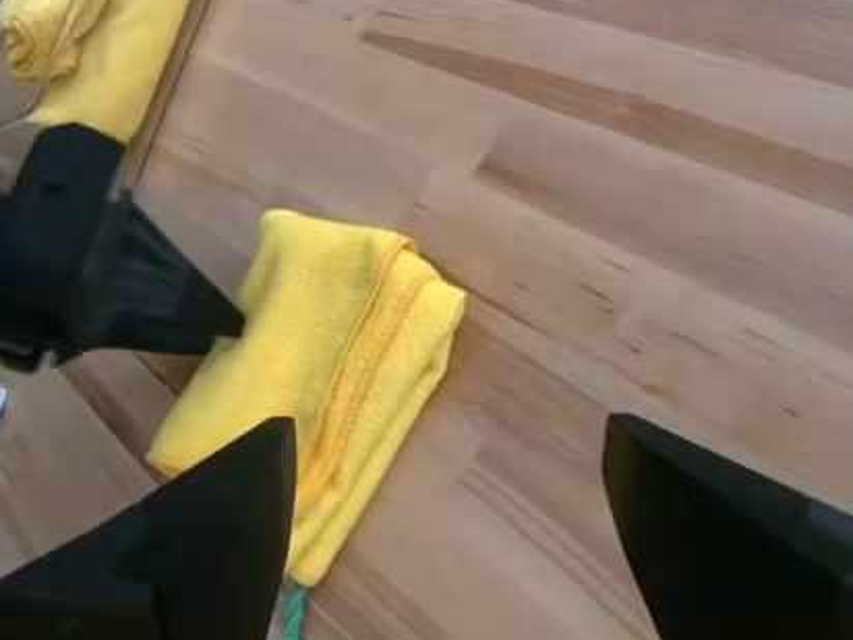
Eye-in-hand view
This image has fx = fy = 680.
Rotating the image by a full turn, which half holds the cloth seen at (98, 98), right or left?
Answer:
Left
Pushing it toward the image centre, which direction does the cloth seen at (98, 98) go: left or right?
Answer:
Right
